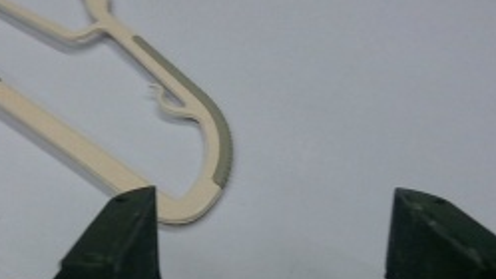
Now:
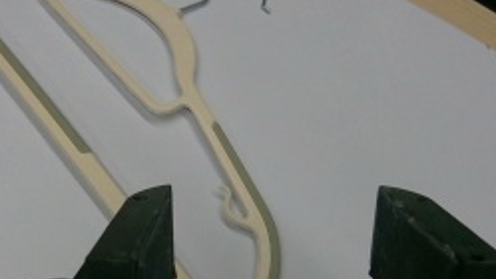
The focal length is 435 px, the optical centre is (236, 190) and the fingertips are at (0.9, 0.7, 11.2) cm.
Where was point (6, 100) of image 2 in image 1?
out of view
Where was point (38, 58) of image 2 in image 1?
out of view
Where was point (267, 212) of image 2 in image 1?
[205, 96]
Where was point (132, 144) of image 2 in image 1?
[49, 71]
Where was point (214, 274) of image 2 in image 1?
[158, 165]
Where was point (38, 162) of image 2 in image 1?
out of view
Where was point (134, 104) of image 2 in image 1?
[48, 43]
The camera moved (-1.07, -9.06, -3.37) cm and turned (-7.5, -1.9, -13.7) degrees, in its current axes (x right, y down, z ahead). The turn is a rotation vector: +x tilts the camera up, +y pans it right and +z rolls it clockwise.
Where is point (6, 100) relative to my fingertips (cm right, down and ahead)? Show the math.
Match in image 1: out of view, so can't triangulate
Depth ~ 26.9 cm
Right of the camera = (x - centre x) * depth / focal length = (6 - 236) * 26.9 / 435 = -14.2 cm
Down from the camera = (y - centre y) * depth / focal length = (100 - 190) * 26.9 / 435 = -5.6 cm
From the fingertips = (right, down, depth) - fingertips = (-14.2, -5.6, 26.9) - (0.9, 0.7, 11.2) = (-15.1, -6.3, 15.7) cm
Would closing now pinch that exact spot? no
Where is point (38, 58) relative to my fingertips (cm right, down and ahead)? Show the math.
Match in image 1: out of view, so can't triangulate
Depth ~ 28.9 cm
Right of the camera = (x - centre x) * depth / focal length = (38 - 236) * 28.9 / 435 = -13.2 cm
Down from the camera = (y - centre y) * depth / focal length = (58 - 190) * 28.9 / 435 = -8.8 cm
From the fingertips = (right, down, depth) - fingertips = (-13.2, -8.8, 28.9) - (0.9, 0.7, 11.2) = (-14.1, -9.5, 17.7) cm
Would closing now pinch that exact spot? no
